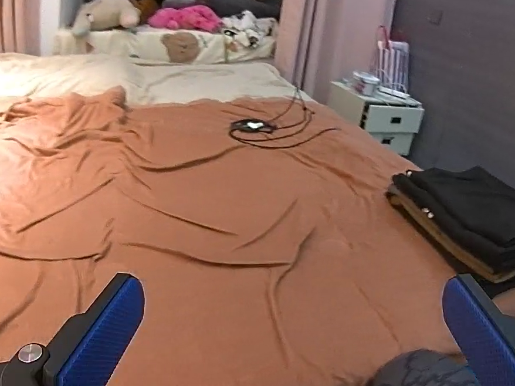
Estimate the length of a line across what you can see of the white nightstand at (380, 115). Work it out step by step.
Physical span ~ 53.2 cm
Edge pixels: (329, 94), (418, 131)
Span in pixels = sqrt((418 - 329)**2 + (131 - 94)**2) = 96 px
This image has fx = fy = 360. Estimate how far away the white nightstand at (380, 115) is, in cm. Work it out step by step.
Distance = focal length * physical span / span in pixels = 360 * 53.2 / 96 = 199.5 cm
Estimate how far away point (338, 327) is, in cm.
45.1
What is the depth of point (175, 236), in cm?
58.3
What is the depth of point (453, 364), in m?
0.342
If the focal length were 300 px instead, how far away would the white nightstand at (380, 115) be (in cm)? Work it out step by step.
Distance = focal length * physical span / span in pixels = 300 * 53.2 / 96 = 166.2 cm
